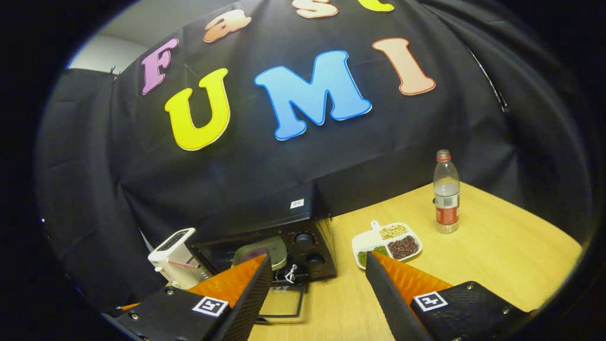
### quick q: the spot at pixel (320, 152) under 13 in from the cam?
No

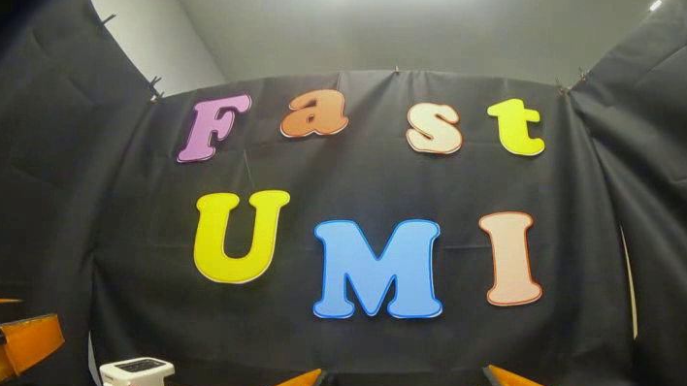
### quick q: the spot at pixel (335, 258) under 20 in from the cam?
No

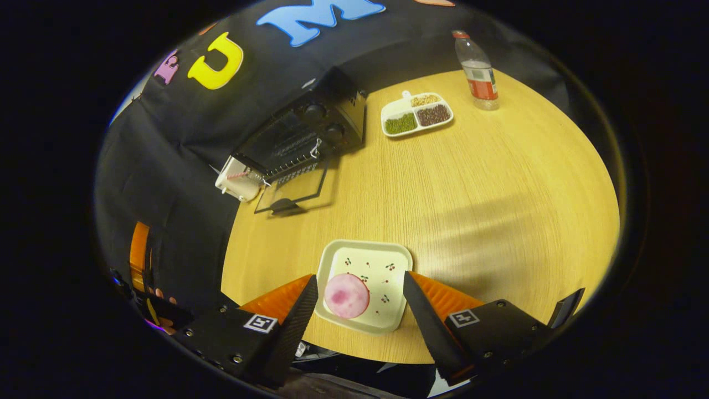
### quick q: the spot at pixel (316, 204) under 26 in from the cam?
Yes

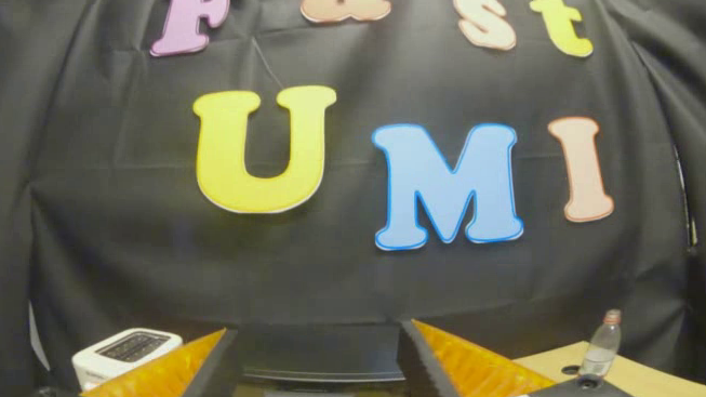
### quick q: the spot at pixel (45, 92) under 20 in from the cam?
No

